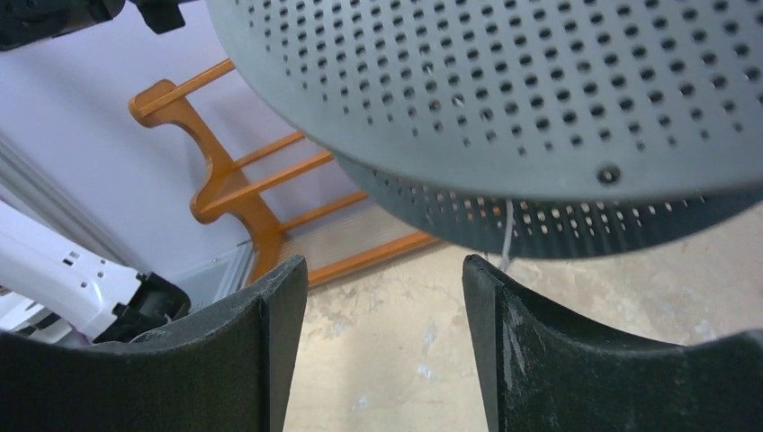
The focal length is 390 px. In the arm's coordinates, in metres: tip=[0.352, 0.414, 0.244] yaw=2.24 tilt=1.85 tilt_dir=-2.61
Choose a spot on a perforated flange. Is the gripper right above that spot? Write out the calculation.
Perforated flange: pixel (539, 99)
Spot straight below the gripper: below the image
Error right in the image ≈ 0.057 m
Error up in the image ≈ -0.045 m (measured in the arm's xy plane; from this camera angle, the point appears above the landing spot)
Image right, in the arm's axes = (cos(yaw), sin(yaw)) = (cos(2.24), sin(2.24)) = (-0.620, 0.784)
Image up, in the arm's axes = (-sin(yaw), cos(yaw)) = (-0.784, -0.620)
Move = error right × image right + error up × image up = 0.057 × (-0.620, 0.784) + (-0.045) × (-0.784, -0.620) = (0.000, 0.073) m
Goal = tip + move = (0.352, 0.414) + (0.000, 0.073) = (0.352, 0.487) m
Distance to move = √(0.000² + 0.073²) = 0.073 m
Lined up (within 0.02 m)? 0.073 ≥ 0.02, so no
